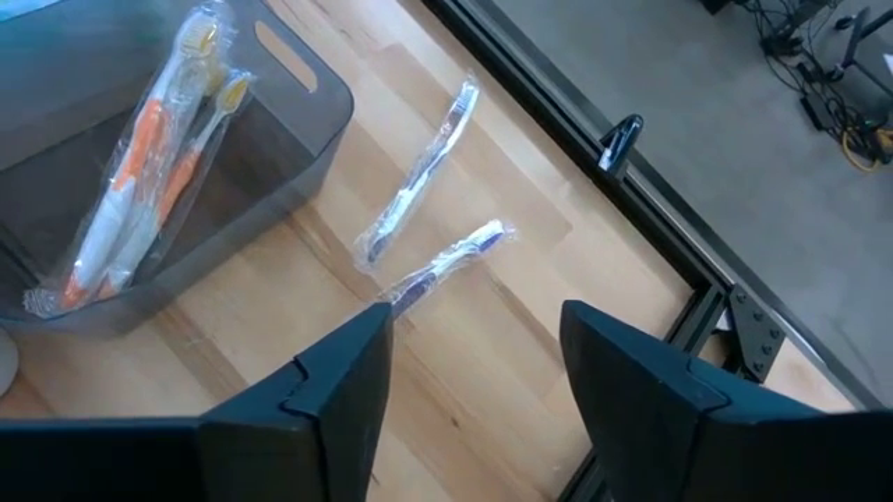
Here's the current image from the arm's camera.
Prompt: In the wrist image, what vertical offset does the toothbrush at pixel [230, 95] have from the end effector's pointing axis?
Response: 4.4 centimetres up

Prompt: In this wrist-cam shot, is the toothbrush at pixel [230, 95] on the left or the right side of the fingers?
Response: left

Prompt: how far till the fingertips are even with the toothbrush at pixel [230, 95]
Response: approx. 20.7 centimetres

